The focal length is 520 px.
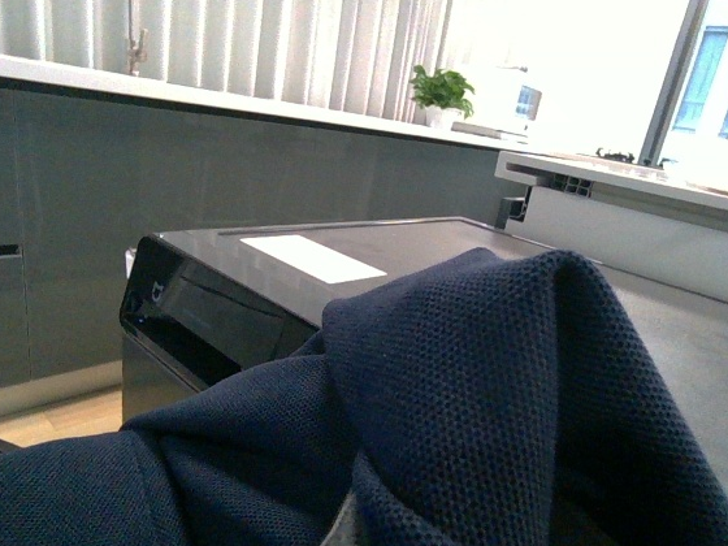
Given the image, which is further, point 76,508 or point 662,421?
point 76,508

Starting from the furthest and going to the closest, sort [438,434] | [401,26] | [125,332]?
[401,26] > [125,332] > [438,434]

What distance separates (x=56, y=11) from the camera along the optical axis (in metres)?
1.46

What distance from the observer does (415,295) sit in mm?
74

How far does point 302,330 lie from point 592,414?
0.922ft

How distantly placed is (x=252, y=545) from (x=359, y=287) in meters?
0.33

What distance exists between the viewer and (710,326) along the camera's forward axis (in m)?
0.52

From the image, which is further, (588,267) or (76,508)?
(76,508)

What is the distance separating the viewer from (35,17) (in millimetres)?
1427

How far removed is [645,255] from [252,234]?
1.754 feet

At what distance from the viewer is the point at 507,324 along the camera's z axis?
0.212 feet

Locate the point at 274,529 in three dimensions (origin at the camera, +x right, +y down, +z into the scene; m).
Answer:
(-0.017, 0.049, 0.097)

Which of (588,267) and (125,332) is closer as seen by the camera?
(588,267)

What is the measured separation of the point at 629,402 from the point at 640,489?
0.50 inches

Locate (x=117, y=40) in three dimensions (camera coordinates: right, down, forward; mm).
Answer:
(-730, -688, 1580)

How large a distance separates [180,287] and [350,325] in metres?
0.37

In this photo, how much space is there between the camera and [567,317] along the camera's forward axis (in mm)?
69

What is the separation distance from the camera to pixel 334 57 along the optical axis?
2258 mm

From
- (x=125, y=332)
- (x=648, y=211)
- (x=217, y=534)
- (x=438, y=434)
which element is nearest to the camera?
(x=438, y=434)

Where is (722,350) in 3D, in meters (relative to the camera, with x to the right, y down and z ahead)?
(0.327, 0.071, 0.454)

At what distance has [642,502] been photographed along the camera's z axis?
0.222 ft

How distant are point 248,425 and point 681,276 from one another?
73.2cm

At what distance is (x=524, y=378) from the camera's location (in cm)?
6.3
